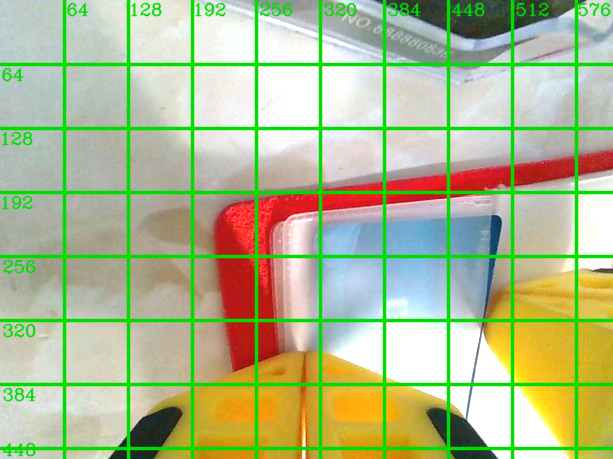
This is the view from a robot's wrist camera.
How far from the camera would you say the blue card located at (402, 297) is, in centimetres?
10.2 centimetres
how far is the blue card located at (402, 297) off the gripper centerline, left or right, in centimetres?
right by 2.7 centimetres
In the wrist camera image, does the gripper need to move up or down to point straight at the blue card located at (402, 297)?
up
